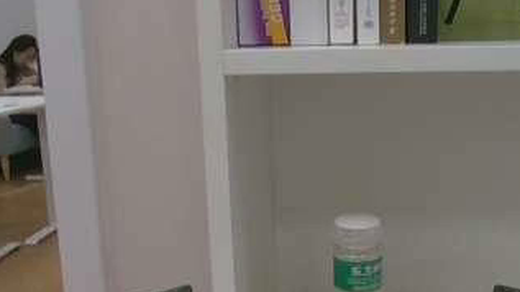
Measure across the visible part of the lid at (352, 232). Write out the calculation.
Actual span ~ 3.7 cm
Edges: (335, 232), (381, 232)
Apparent span = 381 - 335 = 46 px
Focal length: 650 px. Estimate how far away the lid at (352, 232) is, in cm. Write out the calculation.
Depth = focal length * actual span / apparent span = 650 * 3.7 / 46 = 52.3 cm
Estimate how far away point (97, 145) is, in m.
0.753
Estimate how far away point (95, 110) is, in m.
0.747
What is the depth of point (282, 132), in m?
0.722
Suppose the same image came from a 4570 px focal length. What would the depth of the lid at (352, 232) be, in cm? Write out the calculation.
Depth = focal length * actual span / apparent span = 4570 * 3.7 / 46 = 367.6 cm
